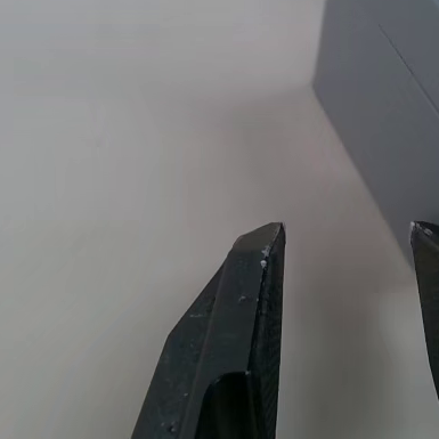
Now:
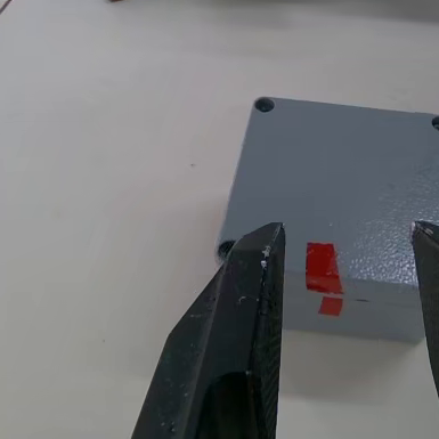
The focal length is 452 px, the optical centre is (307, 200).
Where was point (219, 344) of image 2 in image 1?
on the gripper
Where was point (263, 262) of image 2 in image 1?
on the gripper
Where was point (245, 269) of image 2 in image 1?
on the gripper
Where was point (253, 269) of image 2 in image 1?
on the gripper
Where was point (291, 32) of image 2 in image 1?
out of view
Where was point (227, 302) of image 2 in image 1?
on the gripper
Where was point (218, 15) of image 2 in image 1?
out of view
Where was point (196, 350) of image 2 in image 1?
on the gripper
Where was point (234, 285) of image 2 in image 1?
on the gripper
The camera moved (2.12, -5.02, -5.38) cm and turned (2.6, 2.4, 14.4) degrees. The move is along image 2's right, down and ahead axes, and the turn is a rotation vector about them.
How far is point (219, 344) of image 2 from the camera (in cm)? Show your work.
In image 1: it moves with the camera, so can't triangulate
Estimated depth ≈ 6.1 cm
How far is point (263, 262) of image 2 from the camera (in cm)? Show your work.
In image 1: it moves with the camera, so can't triangulate
Estimated depth ≈ 7.4 cm
